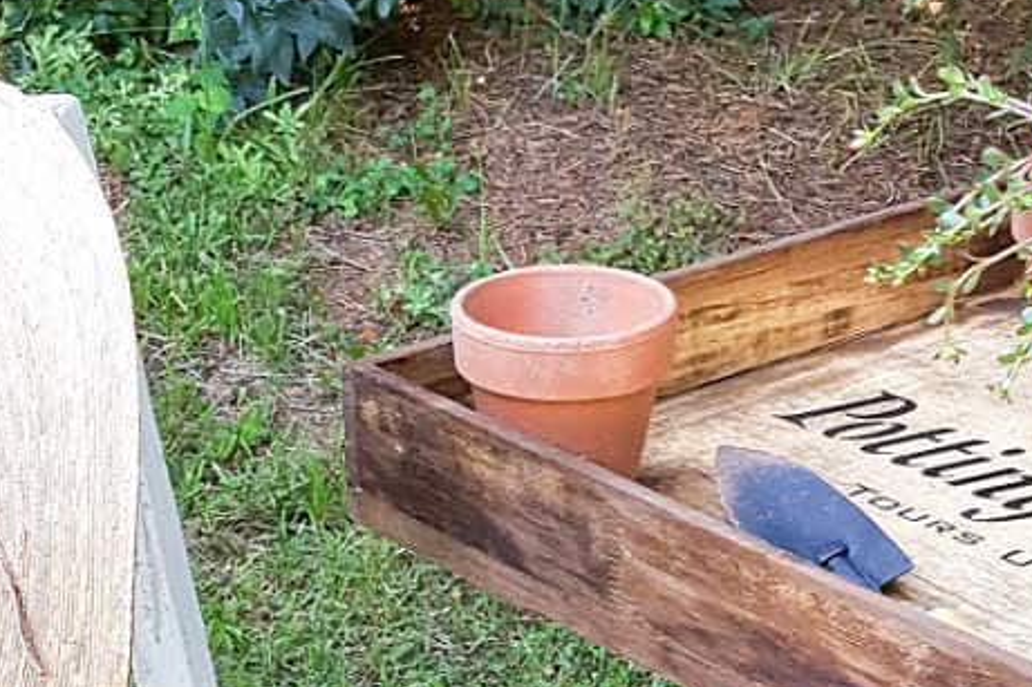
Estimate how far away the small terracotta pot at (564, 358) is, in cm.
193.5
